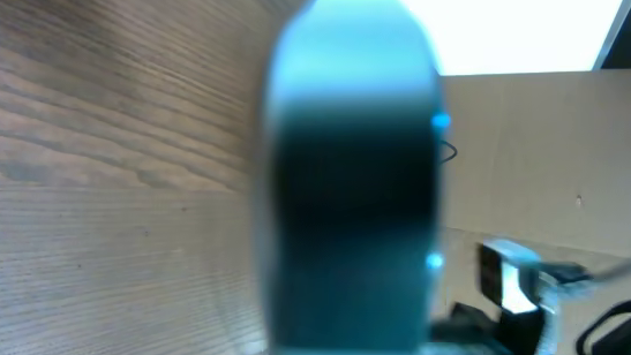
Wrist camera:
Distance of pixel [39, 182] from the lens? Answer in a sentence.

Pixel [39, 182] sits about 23.4 cm away.

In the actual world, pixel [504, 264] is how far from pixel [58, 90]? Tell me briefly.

Around 30.4 cm, point to point.

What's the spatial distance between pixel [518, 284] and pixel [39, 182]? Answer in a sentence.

My estimate is 30.5 cm.

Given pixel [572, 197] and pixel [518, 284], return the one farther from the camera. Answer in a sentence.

Pixel [572, 197] is deeper.

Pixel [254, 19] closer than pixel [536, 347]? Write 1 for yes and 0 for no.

0

